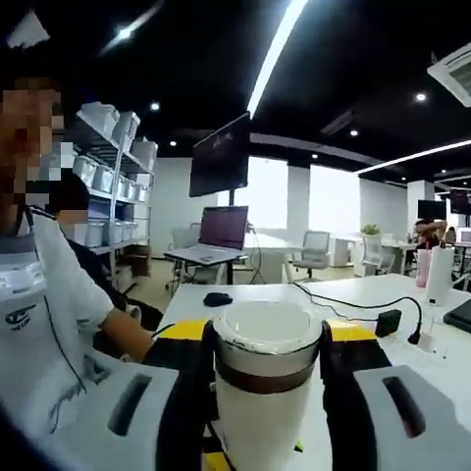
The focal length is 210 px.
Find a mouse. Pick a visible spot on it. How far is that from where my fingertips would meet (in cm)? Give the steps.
Where the fingertips would meet: pixel (281, 312), depth ~ 12.8 cm
Mouse: pixel (215, 299), depth ~ 63.0 cm
Ahead = object depth - fingertip depth = 63.0 - 12.8 = 50.2 cm
Right of the fingertips ~ -17.1 cm
Down from the fingertips ~ 17.7 cm
Straight-line distance = sqrt(ahead**2 + right**2 + down**2) = sqrt(50.2**2 + (-17.1)**2 + 17.7**2) = 55.9 cm
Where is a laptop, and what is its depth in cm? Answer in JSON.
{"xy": [224, 223], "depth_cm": 109.1}
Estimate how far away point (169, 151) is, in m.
4.32
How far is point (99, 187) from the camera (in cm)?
151.5
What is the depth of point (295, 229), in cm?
497.4
